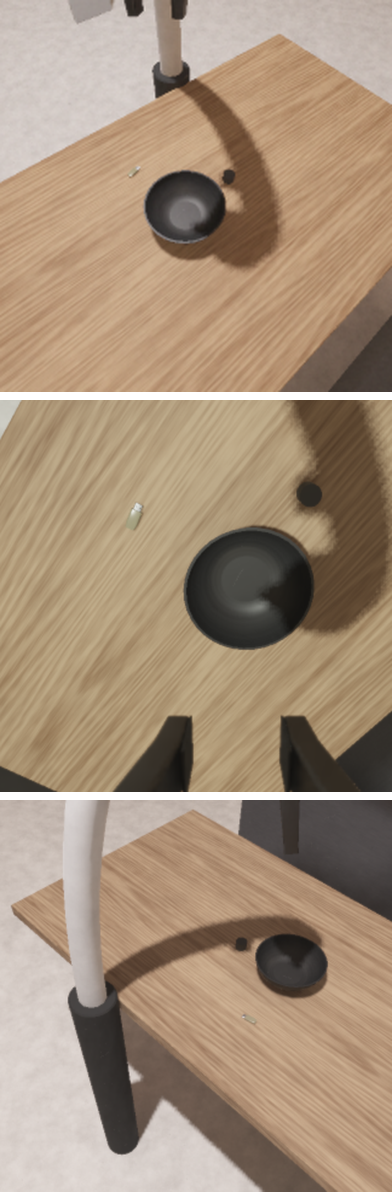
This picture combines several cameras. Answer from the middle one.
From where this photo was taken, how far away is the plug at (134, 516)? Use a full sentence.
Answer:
The z-distance from the camera to the plug at (134, 516) is 17.5 in.
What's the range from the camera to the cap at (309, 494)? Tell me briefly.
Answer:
The cap at (309, 494) sits 16.5 in from the camera.
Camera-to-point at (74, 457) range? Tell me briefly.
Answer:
The scene depth at the point at (74, 457) is 16.9 in.
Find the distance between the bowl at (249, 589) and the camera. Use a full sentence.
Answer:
From the lens, the bowl at (249, 589) is about 18.6 in away.
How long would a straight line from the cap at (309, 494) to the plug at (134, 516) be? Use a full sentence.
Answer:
From the cap at (309, 494) to the plug at (134, 516) it is 7.1 in.
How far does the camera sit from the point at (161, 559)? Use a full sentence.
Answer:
As far as I can tell, the point at (161, 559) is 18.4 in from the camera.
